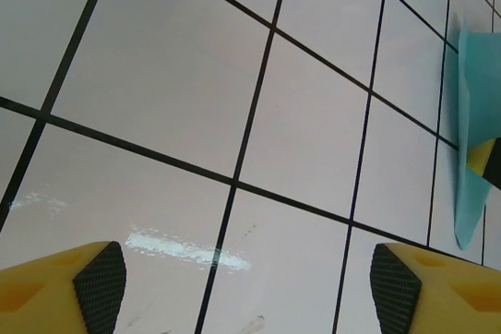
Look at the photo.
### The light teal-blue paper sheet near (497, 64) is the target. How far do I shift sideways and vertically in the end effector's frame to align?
right by 0.256 m and down by 0.034 m

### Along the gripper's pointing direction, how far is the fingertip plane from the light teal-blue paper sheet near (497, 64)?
~0.290 m

